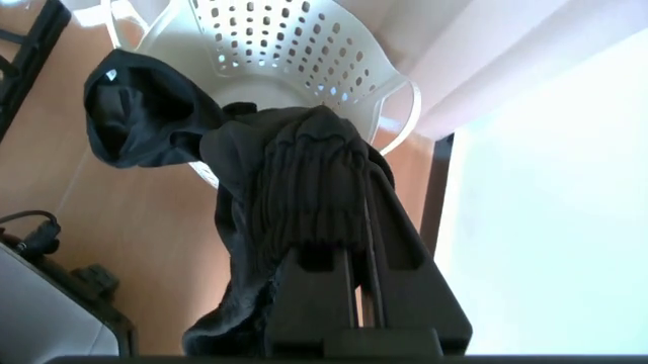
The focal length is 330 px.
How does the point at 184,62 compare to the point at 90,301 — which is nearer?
the point at 90,301

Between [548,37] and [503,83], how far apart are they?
123 millimetres

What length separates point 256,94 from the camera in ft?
2.744

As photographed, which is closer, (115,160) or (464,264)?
(115,160)

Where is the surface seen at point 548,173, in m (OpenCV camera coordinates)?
(0.389, -0.014, 0.561)

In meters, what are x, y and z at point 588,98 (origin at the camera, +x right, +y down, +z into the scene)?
(0.429, -0.133, 0.523)

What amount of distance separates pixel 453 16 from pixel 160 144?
48.7 centimetres

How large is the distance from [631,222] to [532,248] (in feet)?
0.490

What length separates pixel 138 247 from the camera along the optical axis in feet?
2.364

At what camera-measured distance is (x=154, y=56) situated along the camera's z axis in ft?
1.803

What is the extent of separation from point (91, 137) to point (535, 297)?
731 millimetres

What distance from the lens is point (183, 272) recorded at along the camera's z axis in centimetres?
73.1

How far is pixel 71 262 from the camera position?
683mm

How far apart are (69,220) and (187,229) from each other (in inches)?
9.48

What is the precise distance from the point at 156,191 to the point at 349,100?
483mm

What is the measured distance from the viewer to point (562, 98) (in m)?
0.572

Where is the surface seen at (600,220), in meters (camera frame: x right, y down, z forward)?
(0.389, 0.055, 0.453)

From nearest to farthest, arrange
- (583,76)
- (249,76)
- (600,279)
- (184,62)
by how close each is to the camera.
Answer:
(600,279) → (583,76) → (184,62) → (249,76)

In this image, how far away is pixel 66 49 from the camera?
0.779 meters

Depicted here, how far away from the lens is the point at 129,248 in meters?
0.716

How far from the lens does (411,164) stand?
93.5cm

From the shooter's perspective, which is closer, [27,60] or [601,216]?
[601,216]

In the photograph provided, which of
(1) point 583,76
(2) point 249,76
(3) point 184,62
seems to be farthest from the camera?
(2) point 249,76
